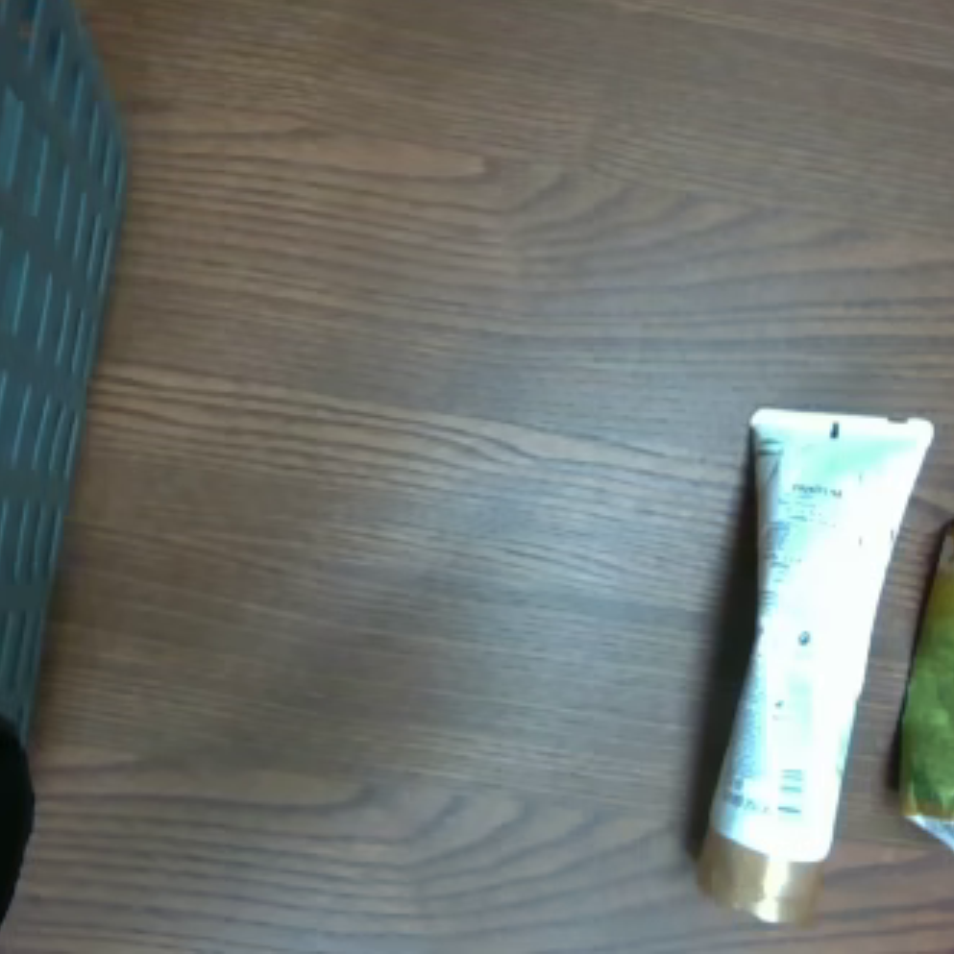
**Question:** How far must the jaws travel forward to reach the level of the tube at (837,462)?
[a] 11.1 inches
[b] 5.5 inches
**Answer:** [a]

**Question:** Which way must you shift to be aligned with the tube at (837,462): left or right?
[a] left
[b] right
**Answer:** [b]

